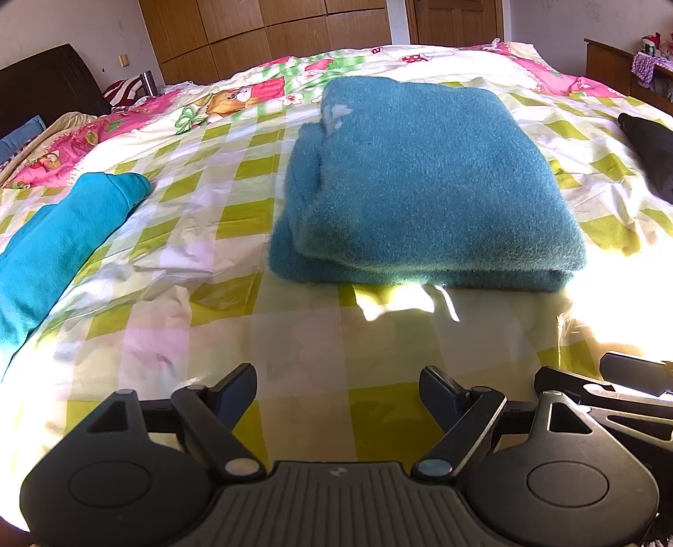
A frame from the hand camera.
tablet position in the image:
tablet not visible
the surface at (181, 468) distance from viewpoint (millimeters):
53
checked bedspread (x, y):
(300, 345)
fuzzy teal garment pixel:
(422, 182)
